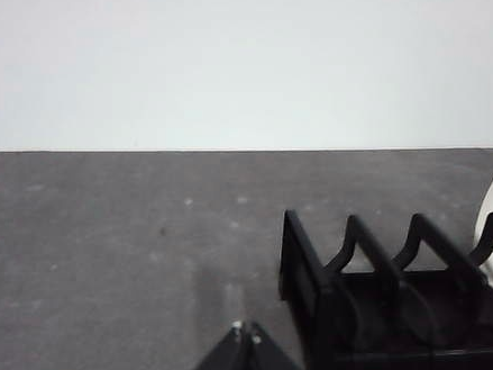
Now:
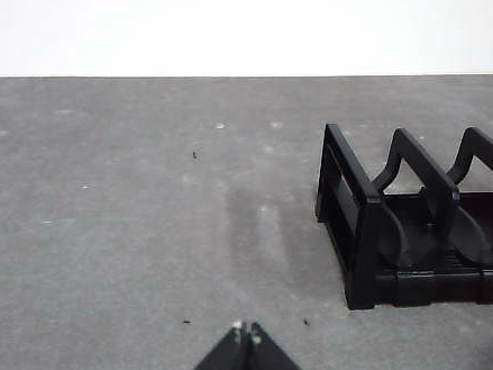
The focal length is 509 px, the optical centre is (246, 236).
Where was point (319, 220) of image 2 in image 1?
[282, 298]
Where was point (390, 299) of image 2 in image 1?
out of view
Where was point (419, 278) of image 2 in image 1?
[374, 360]
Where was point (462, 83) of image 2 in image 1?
[415, 158]
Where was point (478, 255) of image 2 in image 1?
[429, 336]
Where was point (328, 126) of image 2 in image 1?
[287, 213]
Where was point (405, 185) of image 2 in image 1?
[363, 261]
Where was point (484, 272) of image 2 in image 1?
[434, 353]
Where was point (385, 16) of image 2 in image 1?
[343, 97]
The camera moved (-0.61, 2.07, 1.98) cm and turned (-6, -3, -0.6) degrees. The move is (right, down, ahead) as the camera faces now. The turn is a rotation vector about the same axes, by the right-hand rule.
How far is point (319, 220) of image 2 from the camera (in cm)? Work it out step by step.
In image 1: (282, 298)
Lens distortion: small
Without the rotation = (282, 298) rotated by (6, 3, 0.6) degrees = (308, 245)
Disparity in y = 245 − 220 = 25 px
Pixels from centre = 245 − 236 = 9 px
Depth = (focal length × move down − pixels from centre × move ahead) / disparity = (509 × 2.07 − 9 × 1.98) / 25 = (1053.63 − 17.82) / 25 = 1035.81 / 25 = 41.4 cm
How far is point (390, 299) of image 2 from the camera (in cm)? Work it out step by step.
In image 1: out of view, so can't triangulate
Depth by eye ≈ 31.9 cm
